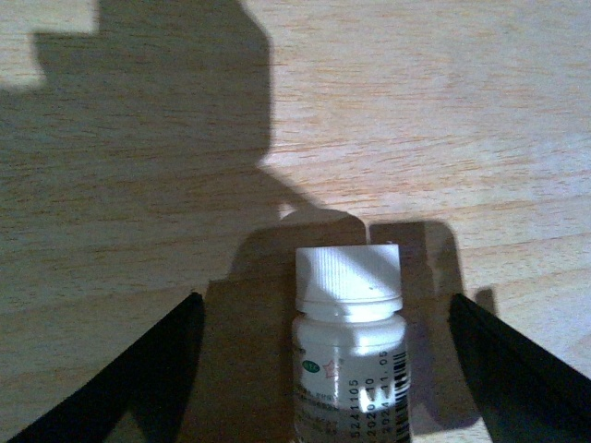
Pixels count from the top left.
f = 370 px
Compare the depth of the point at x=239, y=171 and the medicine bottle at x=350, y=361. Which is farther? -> point at x=239, y=171
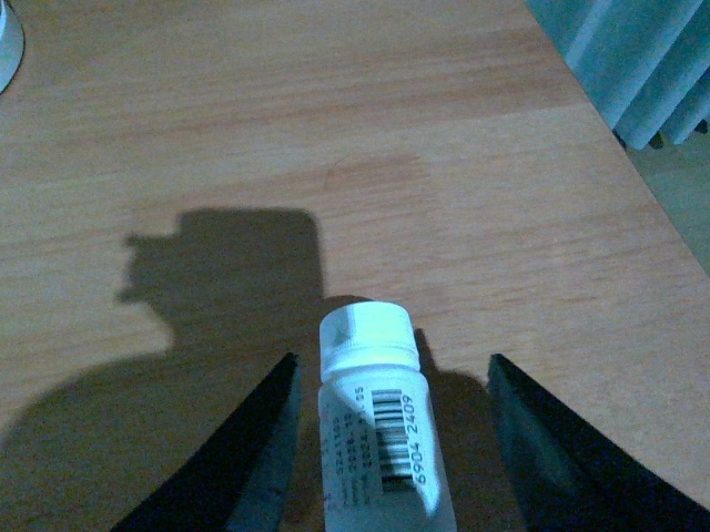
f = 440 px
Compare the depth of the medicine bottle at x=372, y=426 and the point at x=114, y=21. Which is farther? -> point at x=114, y=21
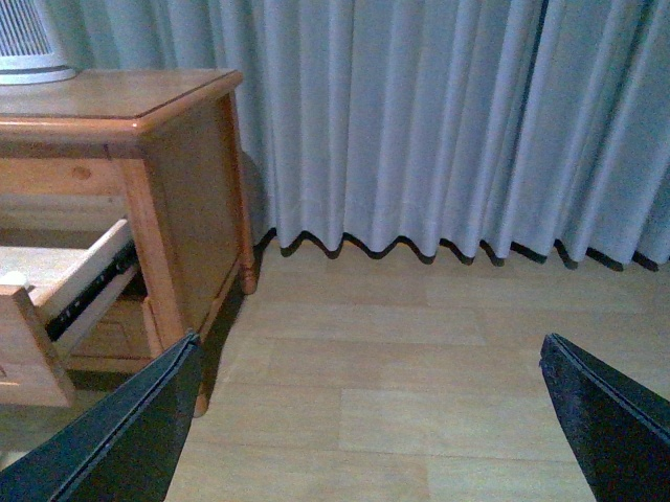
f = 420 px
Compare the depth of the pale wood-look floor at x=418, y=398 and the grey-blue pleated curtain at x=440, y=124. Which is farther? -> grey-blue pleated curtain
